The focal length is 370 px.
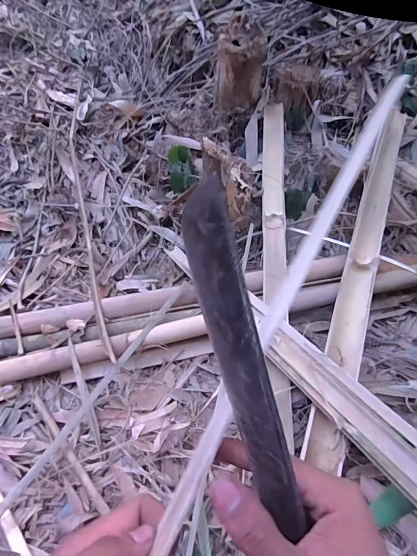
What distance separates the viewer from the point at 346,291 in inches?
29.00

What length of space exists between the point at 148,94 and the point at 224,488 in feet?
4.334

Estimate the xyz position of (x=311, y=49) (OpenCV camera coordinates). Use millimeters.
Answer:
(322, -715, 1145)

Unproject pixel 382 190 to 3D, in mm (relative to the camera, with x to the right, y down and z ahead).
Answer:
(405, -203, 854)

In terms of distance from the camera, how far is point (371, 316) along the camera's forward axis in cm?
80.3

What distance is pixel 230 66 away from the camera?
0.907 meters

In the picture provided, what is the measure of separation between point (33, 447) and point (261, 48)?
97.4cm

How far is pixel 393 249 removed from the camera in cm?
90.0

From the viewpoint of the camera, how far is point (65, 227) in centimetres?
100.1

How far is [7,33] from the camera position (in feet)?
4.984

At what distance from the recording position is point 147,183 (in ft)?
3.573

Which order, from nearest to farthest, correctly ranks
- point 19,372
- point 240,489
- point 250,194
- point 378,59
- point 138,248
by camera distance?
point 240,489 → point 19,372 → point 250,194 → point 138,248 → point 378,59

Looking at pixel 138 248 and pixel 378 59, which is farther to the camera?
pixel 378 59

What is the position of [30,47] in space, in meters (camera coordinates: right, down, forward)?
(-0.749, -0.972, 1.544)

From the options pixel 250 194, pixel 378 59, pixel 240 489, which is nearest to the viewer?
pixel 240 489

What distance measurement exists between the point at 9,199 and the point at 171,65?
792 mm

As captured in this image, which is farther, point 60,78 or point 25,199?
point 60,78

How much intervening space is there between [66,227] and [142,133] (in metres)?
0.439

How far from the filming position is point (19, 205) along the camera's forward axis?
1028 millimetres

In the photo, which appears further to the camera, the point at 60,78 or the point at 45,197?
the point at 60,78

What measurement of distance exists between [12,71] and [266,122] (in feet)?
3.523

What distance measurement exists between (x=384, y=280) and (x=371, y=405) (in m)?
0.298

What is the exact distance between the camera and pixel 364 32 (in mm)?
1097
